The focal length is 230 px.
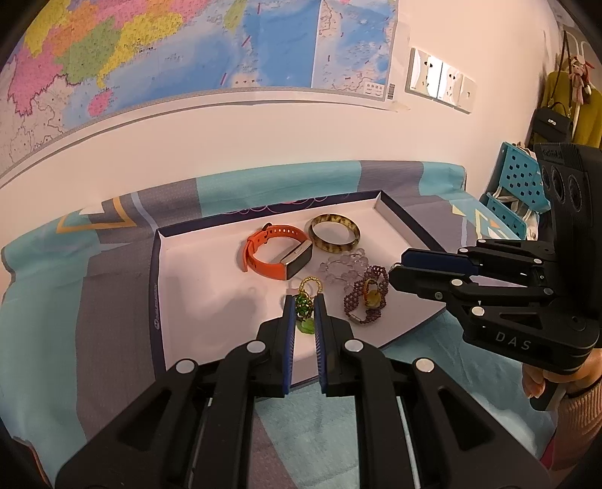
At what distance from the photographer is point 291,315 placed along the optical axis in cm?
10.3

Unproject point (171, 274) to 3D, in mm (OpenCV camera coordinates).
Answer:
(-134, 32, 208)

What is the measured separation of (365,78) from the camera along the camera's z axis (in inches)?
10.77

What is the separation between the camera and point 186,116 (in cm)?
22.4

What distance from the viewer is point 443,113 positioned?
0.366 meters

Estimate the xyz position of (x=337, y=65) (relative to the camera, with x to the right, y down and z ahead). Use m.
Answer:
(0.049, -0.246, 0.249)

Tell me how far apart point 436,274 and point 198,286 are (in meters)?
0.200

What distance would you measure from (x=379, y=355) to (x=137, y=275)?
0.245 metres

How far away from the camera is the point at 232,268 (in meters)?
0.224

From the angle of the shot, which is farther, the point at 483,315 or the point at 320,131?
the point at 320,131

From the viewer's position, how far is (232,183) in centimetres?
28.9

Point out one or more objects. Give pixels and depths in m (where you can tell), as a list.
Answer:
- green charm [303,307]: 0.129 m
- mottled bangle [352,241]
- clear bead bracelet [342,265]
- orange smartwatch [263,260]
- shallow white tray [158,301]: 0.166 m
- purple beaded watch [352,301]: 0.205 m

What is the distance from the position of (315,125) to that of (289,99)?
2.20 inches

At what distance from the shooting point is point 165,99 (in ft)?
0.647

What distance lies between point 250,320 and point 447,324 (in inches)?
7.68

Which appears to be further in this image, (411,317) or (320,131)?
(320,131)

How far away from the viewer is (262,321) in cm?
18.7
